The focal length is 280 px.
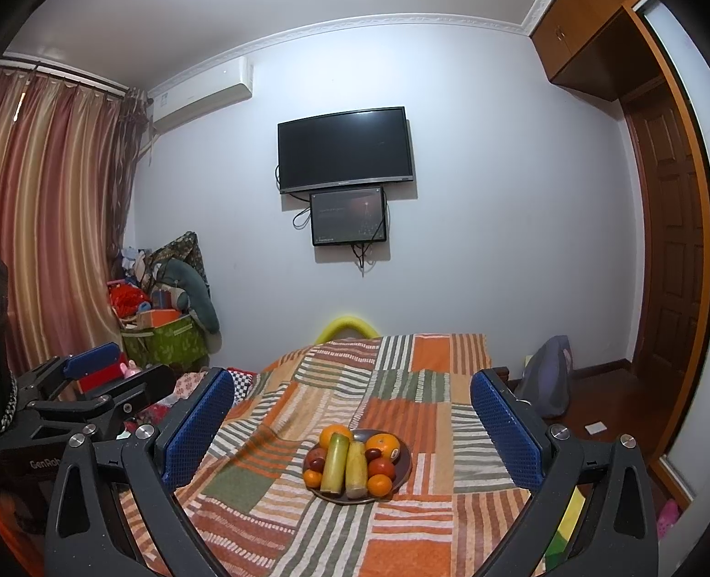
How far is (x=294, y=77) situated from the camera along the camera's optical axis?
1.391 meters

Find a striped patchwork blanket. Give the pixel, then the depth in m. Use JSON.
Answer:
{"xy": [405, 393], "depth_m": 0.652}

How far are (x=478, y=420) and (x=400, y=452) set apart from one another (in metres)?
0.214

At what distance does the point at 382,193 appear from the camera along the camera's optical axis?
138.2 centimetres

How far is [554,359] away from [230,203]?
2086mm

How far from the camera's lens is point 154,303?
4.603ft

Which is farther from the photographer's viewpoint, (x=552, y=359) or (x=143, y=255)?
(x=143, y=255)

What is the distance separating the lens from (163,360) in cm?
129.6

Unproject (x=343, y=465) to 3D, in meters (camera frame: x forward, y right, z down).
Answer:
(0.394, -0.018, 0.286)

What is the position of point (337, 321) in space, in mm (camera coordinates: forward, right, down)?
(1577, -97, 187)

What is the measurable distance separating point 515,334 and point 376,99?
5.209 feet

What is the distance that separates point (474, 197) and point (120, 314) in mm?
2203

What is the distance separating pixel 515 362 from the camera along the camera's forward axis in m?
1.492

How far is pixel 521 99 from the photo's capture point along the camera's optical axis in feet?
4.013

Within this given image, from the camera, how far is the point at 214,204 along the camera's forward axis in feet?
5.214

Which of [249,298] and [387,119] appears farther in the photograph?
[249,298]

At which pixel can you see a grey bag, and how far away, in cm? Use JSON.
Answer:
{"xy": [549, 375], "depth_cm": 119.5}

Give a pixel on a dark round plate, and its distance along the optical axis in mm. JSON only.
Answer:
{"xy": [403, 453], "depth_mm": 443}

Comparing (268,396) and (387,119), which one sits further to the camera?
(387,119)

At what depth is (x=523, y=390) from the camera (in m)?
1.304
